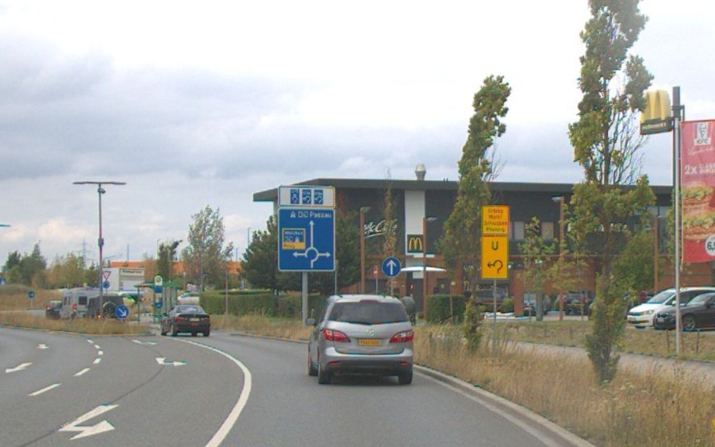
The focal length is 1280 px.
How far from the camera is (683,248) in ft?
123

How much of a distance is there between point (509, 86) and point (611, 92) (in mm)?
10867

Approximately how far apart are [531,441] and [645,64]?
7.15 metres

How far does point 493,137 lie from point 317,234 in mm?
27269

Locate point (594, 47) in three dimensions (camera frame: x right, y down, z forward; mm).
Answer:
(3522, -2490, 19020)

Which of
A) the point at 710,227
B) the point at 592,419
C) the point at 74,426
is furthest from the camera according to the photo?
the point at 710,227

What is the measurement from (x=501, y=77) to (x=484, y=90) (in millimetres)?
511

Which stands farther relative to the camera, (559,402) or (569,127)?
(569,127)

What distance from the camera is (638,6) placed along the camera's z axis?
1874 cm

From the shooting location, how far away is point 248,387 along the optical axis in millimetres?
22069

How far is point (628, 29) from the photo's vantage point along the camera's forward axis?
19034mm

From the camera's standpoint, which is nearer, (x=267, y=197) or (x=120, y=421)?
(x=120, y=421)

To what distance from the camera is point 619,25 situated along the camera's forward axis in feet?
62.1

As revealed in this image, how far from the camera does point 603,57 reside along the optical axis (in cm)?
1902

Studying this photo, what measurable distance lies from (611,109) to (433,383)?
22.6 ft

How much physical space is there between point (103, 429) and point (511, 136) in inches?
573

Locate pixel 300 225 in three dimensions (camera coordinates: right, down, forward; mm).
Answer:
(-2465, 109, 55917)

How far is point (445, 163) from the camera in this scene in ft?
90.3

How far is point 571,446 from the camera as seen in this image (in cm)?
1332

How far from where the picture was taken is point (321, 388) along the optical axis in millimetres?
22270

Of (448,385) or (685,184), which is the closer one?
(448,385)

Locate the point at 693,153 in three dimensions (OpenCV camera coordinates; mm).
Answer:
(9871, -1964, 37346)

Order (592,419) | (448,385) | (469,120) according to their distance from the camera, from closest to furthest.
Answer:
(592,419) → (448,385) → (469,120)
